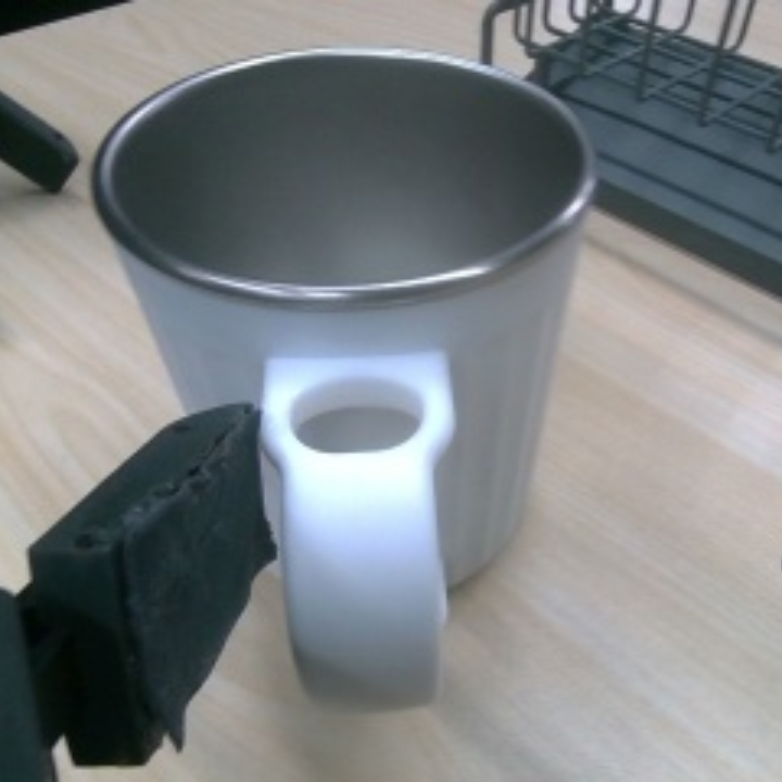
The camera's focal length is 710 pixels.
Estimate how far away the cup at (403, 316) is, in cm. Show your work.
Actual size ≈ 12.9 cm
Edge pixels: (288, 52), (504, 548)
Apparent size = sqrt((504 - 288)^2 + (548 - 52)^2) = 541 px
Distance from the camera = focal length * actual size / apparent size = 710 * 12.9 / 541 = 16.9 cm
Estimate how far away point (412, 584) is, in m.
0.10
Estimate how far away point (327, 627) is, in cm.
9.5
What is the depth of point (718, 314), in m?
0.26
